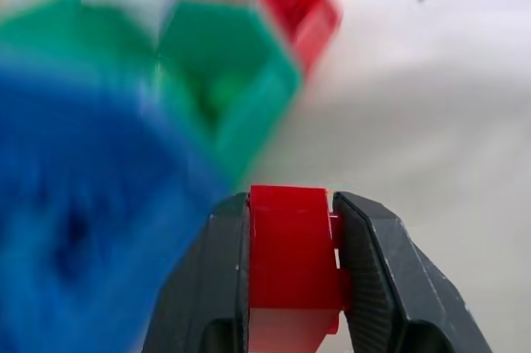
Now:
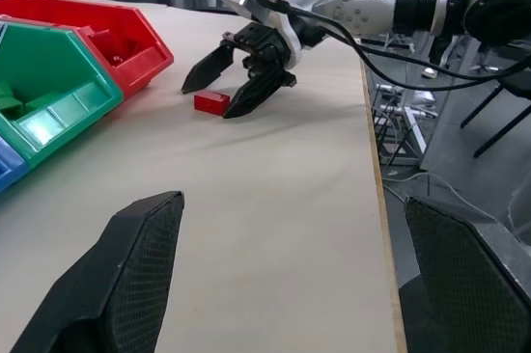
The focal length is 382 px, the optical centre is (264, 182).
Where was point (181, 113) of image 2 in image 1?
[365, 97]
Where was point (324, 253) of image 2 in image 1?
out of view
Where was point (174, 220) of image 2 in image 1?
on the gripper
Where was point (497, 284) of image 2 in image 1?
on the gripper
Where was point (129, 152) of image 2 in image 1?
[318, 161]
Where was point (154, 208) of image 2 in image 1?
on the gripper
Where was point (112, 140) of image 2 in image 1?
[293, 141]
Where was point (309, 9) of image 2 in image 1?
out of view
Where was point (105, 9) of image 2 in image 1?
out of view
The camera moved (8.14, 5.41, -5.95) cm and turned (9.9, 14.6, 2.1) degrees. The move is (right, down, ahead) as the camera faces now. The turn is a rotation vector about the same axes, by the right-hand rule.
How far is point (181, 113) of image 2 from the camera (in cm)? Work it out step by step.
Same point in image 1: (365, 97)
Lens distortion: small
Without the rotation = (365, 97) rotated by (-9.9, -14.6, -2.1) degrees = (262, 165)
Disparity in x = 262 - 181 = 81 px
Pixels from centre = 262 - 264 = -2 px
Depth = (focal length * move right - pixels from centre * move ahead) / disparity = (382 * 8.14 - (-2) * (-5.95)) / 81 = (3109.48 - 11.9) / 81 = 3097.58 / 81 = 38.2 cm
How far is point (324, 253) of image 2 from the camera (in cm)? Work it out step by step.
Same point in image 1: out of view, so can't triangulate
Depth: about 22.6 cm
